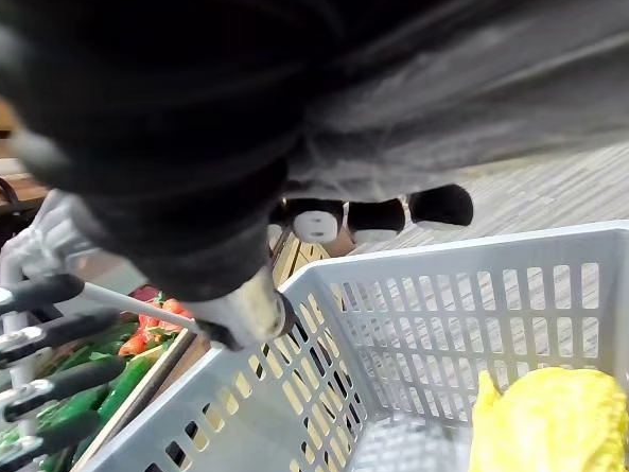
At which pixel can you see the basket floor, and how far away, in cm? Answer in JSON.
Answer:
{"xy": [403, 455], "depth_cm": 30.0}

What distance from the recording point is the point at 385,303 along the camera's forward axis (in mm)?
297

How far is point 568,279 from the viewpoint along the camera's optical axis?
0.220 metres

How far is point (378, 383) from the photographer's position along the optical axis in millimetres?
327

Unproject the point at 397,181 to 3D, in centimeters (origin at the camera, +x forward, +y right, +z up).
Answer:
(7.3, 1.9, 1.2)

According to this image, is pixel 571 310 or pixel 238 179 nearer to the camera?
pixel 238 179

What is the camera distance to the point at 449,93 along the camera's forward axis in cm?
5.5

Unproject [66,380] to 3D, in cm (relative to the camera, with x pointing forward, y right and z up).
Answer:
(18.9, -15.0, -8.7)

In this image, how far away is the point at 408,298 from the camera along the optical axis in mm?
281

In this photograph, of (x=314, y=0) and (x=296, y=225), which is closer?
(x=314, y=0)

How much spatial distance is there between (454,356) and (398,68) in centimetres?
28.6

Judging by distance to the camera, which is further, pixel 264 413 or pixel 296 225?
pixel 264 413

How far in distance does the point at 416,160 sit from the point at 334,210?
1.85 inches

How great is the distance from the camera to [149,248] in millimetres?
65

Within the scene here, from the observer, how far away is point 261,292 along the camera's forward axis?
9.1 cm

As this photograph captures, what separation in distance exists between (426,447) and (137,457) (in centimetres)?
25.1

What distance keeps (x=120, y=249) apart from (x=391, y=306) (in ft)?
0.860

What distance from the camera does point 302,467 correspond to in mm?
265
